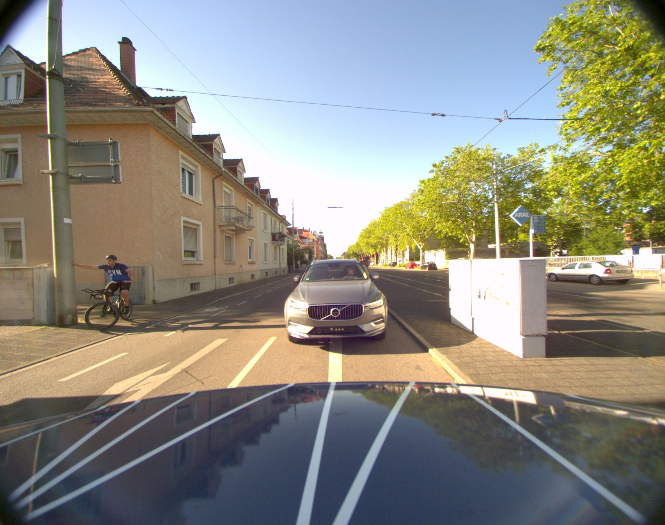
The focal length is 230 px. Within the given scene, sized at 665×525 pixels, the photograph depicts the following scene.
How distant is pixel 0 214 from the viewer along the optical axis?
30.4ft

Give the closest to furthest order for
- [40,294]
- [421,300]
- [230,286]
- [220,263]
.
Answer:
[40,294] < [421,300] < [220,263] < [230,286]

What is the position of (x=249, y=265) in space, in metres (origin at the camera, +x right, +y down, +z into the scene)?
(-7.07, 0.04, 19.58)

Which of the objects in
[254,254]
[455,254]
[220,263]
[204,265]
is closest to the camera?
[204,265]

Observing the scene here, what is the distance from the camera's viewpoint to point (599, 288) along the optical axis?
42.6 feet

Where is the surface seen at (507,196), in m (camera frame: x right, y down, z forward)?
(21.44, -8.44, 28.80)

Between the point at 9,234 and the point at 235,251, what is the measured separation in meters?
9.59

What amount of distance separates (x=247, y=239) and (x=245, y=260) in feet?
5.98

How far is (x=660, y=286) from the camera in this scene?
37.1 feet

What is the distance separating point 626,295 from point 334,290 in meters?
13.4

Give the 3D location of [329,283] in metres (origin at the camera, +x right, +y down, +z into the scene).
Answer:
(-0.13, 0.51, 6.40)

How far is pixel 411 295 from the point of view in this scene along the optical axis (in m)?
10.5

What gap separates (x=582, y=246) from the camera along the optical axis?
79.7 feet

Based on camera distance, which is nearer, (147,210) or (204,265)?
(147,210)

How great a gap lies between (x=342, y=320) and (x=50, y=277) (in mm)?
7672

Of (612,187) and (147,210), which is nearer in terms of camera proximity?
(147,210)

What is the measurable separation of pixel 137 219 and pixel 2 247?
577 centimetres

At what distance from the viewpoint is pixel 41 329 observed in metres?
5.78

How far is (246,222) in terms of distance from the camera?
1680 centimetres

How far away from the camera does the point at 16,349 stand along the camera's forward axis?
478 centimetres

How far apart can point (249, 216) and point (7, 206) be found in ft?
33.9

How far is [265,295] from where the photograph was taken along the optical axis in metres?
12.7

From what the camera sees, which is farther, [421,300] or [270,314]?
[421,300]
